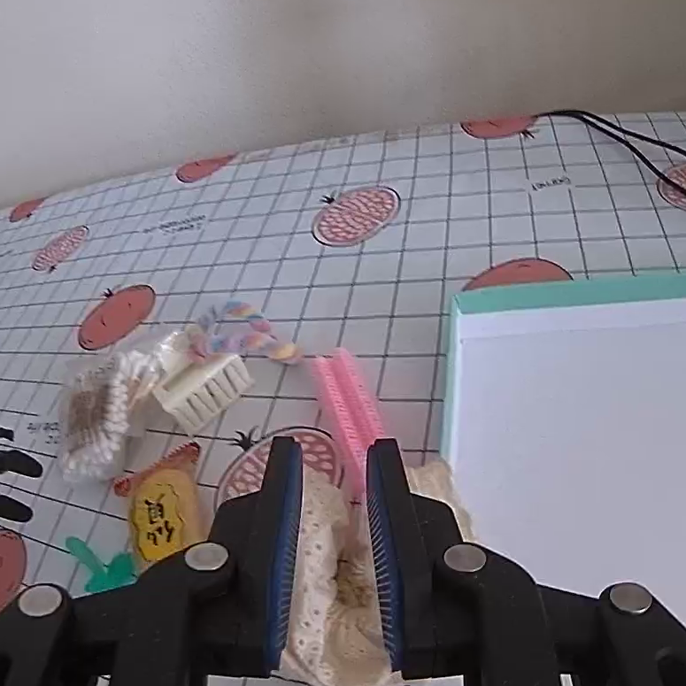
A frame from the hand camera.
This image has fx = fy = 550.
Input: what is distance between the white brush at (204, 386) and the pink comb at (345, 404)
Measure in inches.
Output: Somewhere around 3.2in.
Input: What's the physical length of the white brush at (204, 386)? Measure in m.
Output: Probably 0.051m.
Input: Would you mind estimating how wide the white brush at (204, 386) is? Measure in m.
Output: Around 0.035m across.
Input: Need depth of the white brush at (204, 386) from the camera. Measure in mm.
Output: About 289mm from the camera.
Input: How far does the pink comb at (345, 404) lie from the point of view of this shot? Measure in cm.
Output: Close to 26.1cm.
